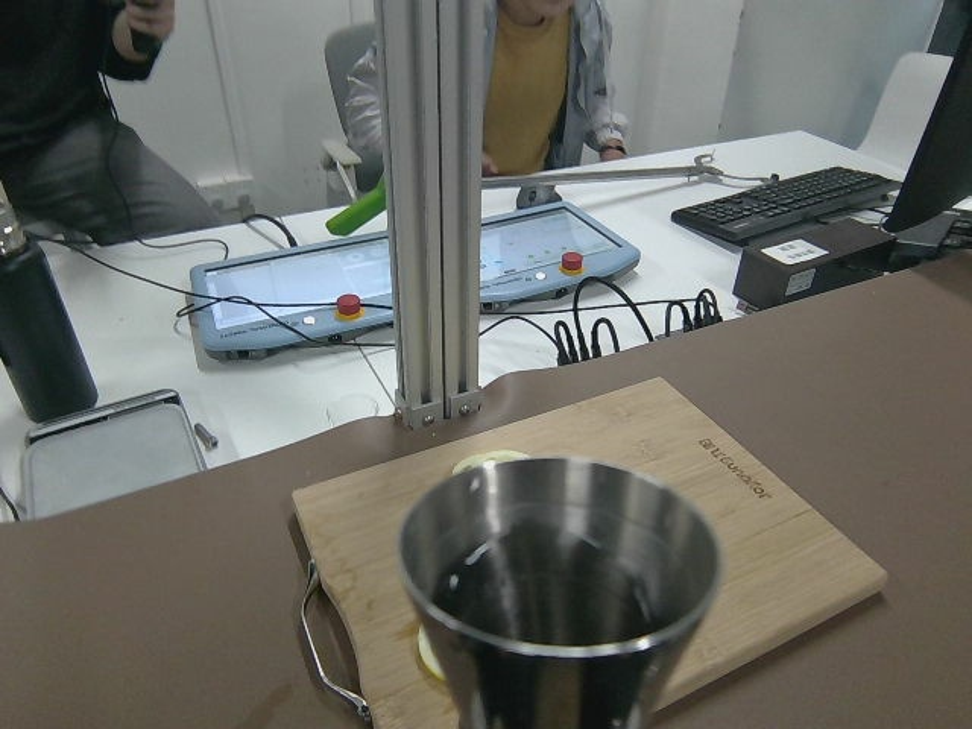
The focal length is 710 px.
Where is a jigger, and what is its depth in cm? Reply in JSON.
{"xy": [562, 576], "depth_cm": 22.7}
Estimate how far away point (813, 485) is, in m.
0.541
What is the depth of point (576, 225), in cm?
109.4
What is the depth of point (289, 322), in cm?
84.9
